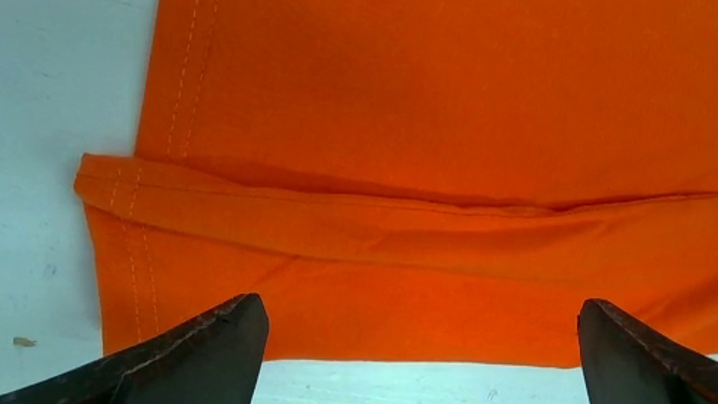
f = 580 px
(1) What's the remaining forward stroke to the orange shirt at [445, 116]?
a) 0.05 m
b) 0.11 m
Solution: b) 0.11 m
